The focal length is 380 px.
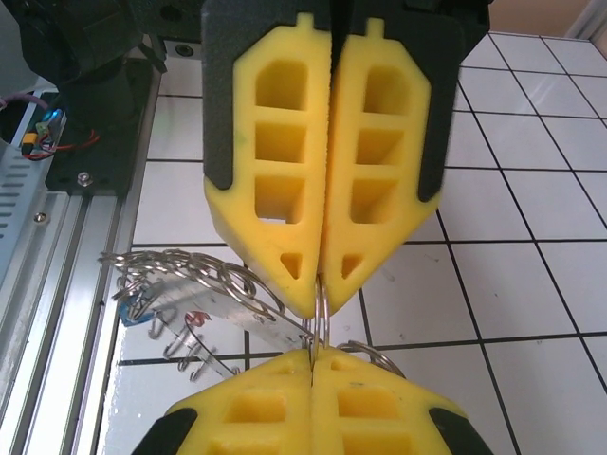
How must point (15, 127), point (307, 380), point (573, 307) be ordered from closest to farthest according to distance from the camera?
point (307, 380), point (573, 307), point (15, 127)

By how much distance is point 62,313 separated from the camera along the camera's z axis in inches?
11.29

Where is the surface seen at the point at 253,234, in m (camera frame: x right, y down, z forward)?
(-0.011, 0.001, 0.080)

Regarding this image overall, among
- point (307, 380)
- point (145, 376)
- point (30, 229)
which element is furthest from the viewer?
point (30, 229)

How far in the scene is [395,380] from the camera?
7.2 centimetres

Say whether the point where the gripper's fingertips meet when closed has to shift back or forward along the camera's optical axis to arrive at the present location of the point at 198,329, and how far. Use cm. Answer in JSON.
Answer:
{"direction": "forward", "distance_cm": 20.2}

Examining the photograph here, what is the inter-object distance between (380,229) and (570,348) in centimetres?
34.6

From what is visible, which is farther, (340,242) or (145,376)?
(145,376)

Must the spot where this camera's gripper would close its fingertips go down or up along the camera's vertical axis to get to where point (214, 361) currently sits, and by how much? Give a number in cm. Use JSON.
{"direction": "down", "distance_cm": 6.4}

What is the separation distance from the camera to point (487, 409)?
0.958 feet

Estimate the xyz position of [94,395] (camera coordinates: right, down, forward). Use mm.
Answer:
(-146, 115, 259)

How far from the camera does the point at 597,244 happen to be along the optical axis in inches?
15.76

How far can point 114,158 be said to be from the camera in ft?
1.17

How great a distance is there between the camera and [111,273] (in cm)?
30.9

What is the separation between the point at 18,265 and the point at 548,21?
2.848ft

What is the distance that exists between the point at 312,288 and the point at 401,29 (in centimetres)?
5.9

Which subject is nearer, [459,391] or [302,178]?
[302,178]

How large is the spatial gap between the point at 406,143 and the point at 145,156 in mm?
353

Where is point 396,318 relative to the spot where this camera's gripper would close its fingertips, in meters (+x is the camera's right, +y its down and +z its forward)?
(0.079, 0.040, 0.229)

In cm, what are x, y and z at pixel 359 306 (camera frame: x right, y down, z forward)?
(4.9, 6.5, 32.3)

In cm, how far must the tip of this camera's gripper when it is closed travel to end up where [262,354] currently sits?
20.9

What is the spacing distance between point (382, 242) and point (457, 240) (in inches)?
12.68

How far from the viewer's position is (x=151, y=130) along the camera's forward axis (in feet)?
1.30

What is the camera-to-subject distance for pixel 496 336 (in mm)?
326

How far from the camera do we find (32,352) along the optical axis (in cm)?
26.9

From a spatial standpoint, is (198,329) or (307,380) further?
(198,329)

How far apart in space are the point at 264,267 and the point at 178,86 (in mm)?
423
